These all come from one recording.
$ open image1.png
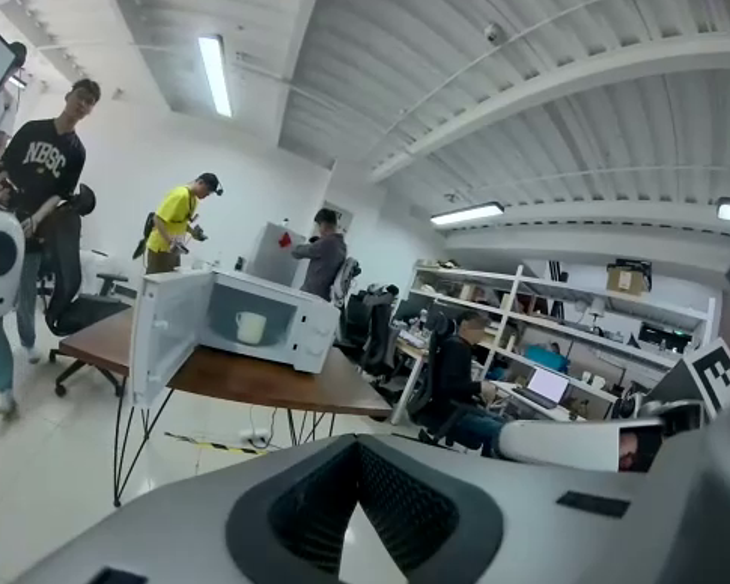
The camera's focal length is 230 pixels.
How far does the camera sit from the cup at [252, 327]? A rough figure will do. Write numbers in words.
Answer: Sixty-eight centimetres.
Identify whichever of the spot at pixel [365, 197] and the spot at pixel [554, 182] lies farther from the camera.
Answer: The spot at pixel [365, 197].
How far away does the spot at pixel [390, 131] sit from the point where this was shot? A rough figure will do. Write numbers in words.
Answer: Two hundred thirty-six centimetres.
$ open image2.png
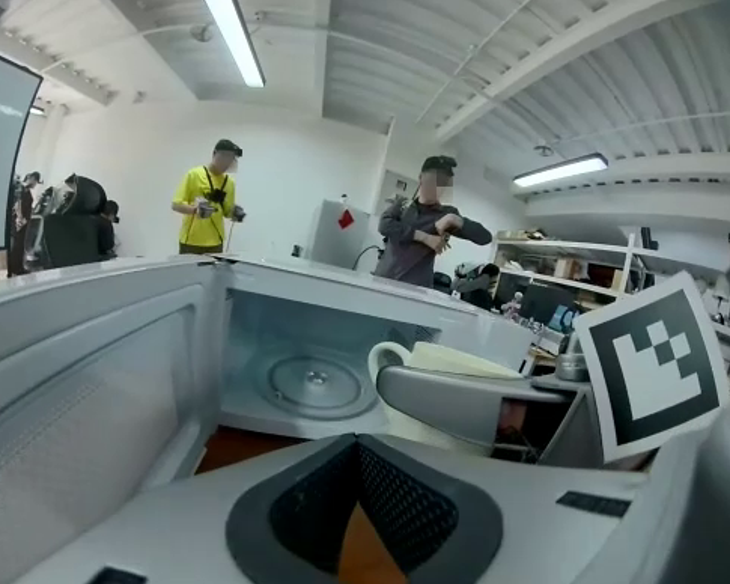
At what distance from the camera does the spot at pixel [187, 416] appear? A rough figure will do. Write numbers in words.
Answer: Eighteen centimetres.
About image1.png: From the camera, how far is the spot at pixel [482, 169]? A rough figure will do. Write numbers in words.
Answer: Two hundred forty centimetres.
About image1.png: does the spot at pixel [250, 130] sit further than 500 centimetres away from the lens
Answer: Nope.
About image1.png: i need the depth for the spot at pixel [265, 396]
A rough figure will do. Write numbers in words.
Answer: Fifty-two centimetres.
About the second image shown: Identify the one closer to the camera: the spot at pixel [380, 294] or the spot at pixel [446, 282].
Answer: The spot at pixel [380, 294].
